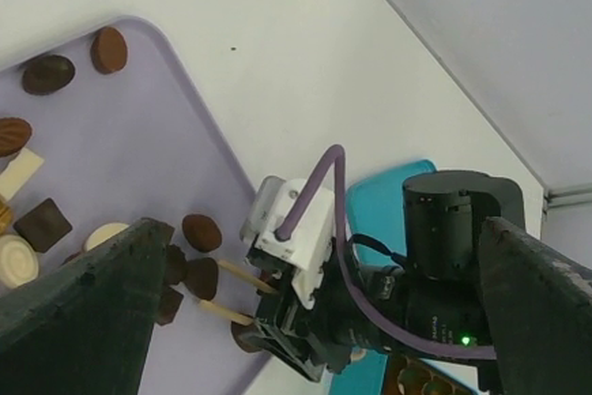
Q: gripper has to go right for the purple tray at pixel (128, 140)?
[a] No
[b] Yes
A: a
Q: Would the purple tray at pixel (128, 140) remain out ahead of the end effector after it moves 10 centimetres forward?
[a] No
[b] Yes
A: b
